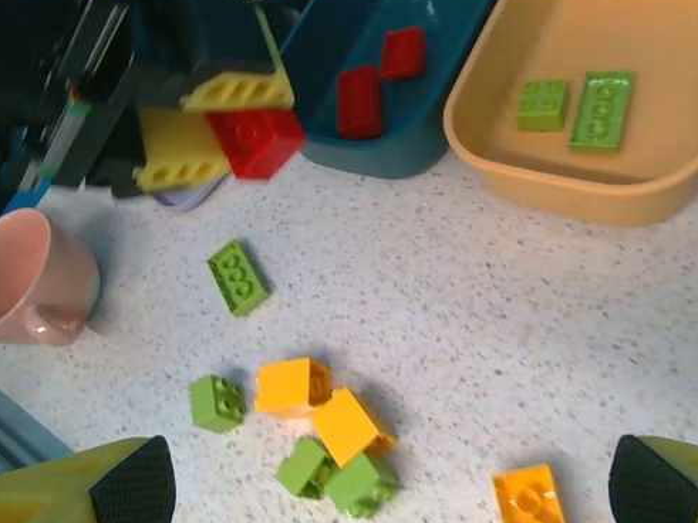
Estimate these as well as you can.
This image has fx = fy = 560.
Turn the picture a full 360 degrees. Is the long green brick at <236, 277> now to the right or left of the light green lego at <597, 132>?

left

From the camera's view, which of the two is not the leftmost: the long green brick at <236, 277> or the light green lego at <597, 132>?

the light green lego

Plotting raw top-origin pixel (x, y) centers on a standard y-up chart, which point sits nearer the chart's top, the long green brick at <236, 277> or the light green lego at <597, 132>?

the long green brick

